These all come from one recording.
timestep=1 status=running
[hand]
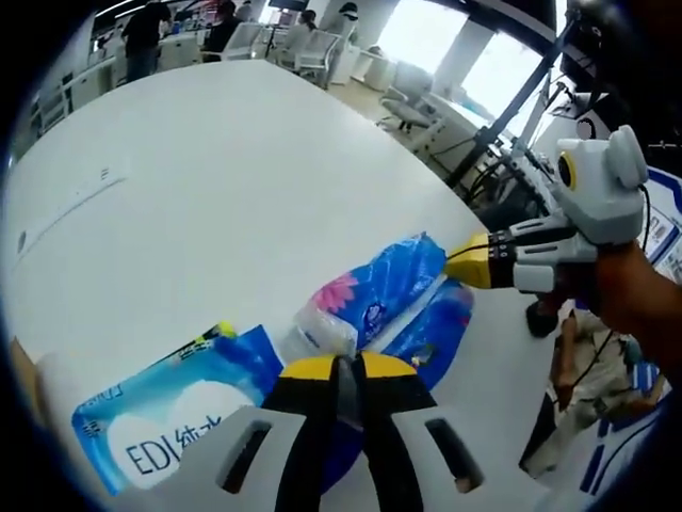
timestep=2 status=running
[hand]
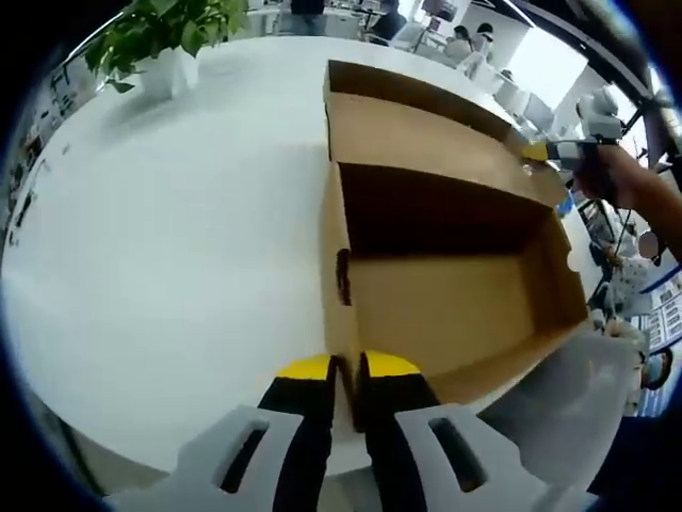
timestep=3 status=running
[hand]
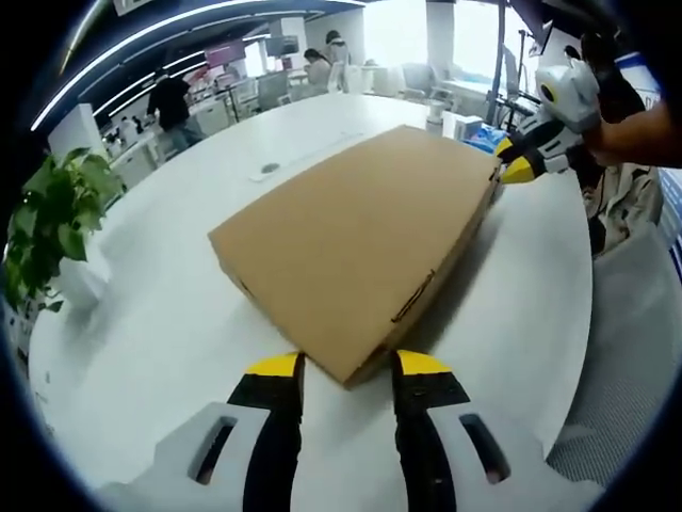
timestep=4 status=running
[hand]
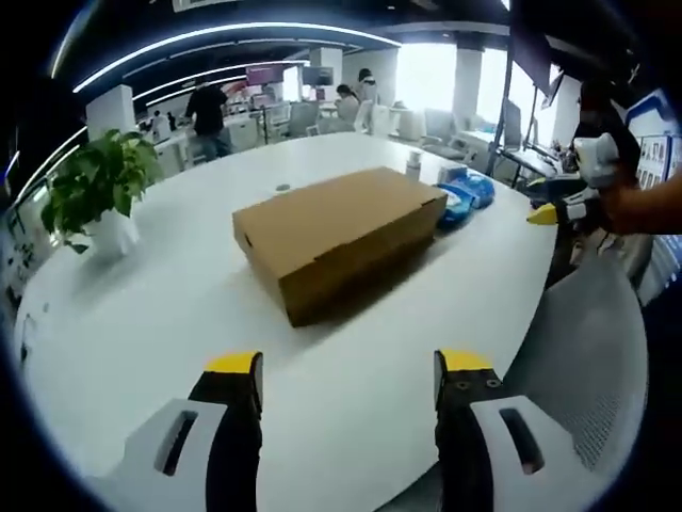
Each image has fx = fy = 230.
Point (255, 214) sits 10.8 inches from the camera.
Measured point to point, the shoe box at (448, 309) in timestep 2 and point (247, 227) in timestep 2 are 8.0 inches apart.
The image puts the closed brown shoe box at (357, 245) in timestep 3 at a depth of 5.3 inches.
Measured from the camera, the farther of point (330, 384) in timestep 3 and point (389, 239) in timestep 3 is point (330, 384) in timestep 3.
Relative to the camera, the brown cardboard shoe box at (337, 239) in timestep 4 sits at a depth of 9.3 inches.
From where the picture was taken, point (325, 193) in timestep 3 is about 6.7 inches away.
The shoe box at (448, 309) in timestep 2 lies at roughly 7.4 inches from the camera.
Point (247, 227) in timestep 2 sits 7.9 inches from the camera.
